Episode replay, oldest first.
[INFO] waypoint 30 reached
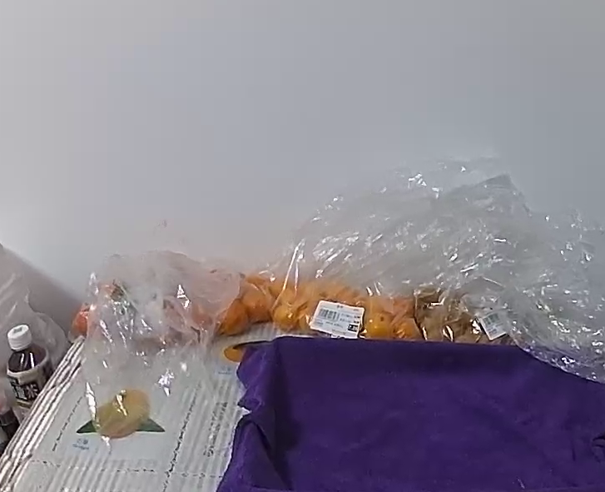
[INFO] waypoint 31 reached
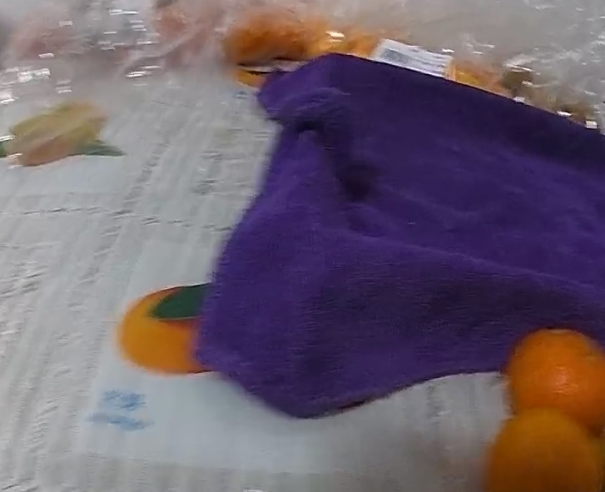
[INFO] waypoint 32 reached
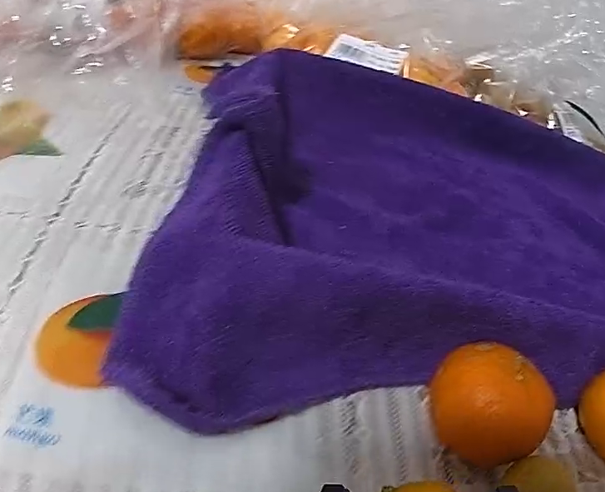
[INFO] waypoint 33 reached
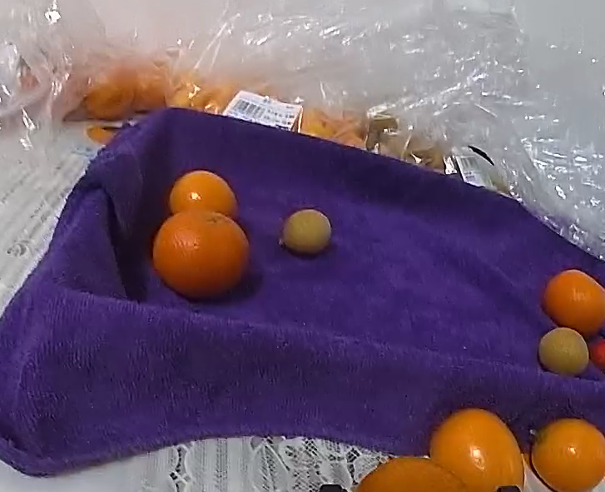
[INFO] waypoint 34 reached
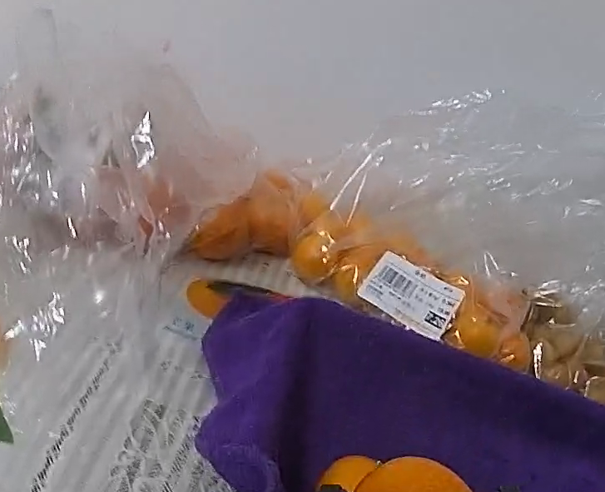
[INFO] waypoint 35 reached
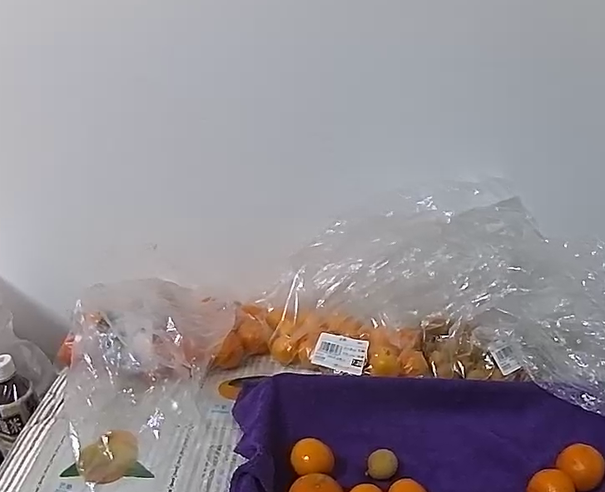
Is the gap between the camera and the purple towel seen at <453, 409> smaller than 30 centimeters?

Nope

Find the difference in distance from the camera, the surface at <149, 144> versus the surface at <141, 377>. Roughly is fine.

15 centimeters.

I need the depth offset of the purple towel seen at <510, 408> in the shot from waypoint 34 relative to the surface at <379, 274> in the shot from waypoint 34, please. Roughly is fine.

Around -7 centimeters, I think.

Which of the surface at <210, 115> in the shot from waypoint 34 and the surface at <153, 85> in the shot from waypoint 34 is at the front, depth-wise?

Should be the surface at <153, 85> in the shot from waypoint 34.

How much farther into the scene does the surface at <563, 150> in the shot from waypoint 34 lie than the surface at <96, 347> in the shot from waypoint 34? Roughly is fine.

That's about 10 centimeters.

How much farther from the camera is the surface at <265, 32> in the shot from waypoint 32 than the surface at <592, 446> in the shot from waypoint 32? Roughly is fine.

Looks like 23 centimeters.

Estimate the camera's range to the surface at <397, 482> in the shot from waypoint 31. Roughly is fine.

13 centimeters, roughly.

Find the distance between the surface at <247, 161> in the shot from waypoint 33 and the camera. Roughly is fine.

I'd estimate 33 centimeters.

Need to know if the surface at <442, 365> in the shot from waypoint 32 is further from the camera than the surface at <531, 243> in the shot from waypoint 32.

Nope

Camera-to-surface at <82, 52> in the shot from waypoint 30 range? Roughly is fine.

The depth is 61 centimeters.

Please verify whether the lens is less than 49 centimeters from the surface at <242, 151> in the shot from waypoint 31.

Yep

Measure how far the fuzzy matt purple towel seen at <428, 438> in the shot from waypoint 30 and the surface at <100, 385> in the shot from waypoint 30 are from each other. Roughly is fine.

Approximately 31 centimeters.

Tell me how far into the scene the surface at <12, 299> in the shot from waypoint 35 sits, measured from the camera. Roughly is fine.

68 centimeters or so.

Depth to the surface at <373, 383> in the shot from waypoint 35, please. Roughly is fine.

46 centimeters, roughly.

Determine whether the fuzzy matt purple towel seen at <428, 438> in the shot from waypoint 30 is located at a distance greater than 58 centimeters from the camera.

Nope

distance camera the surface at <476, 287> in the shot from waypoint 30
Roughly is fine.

56 centimeters from the camera.

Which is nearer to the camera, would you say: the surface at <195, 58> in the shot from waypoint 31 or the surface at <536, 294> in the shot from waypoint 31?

The surface at <536, 294> in the shot from waypoint 31 is nearer the lens.

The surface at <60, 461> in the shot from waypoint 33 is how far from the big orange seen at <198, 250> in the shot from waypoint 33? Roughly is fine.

The distance is about 10 centimeters.

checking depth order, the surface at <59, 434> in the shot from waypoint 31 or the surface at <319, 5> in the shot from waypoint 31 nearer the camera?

The surface at <59, 434> in the shot from waypoint 31 is closest.

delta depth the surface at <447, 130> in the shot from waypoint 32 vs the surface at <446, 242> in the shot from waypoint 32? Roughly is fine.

The surface at <447, 130> in the shot from waypoint 32 is 9 centimeters farther back.

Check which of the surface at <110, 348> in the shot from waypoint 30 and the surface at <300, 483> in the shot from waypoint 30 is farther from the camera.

the surface at <110, 348> in the shot from waypoint 30

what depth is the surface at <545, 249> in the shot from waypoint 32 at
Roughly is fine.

The surface at <545, 249> in the shot from waypoint 32 sits about 26 centimeters away.

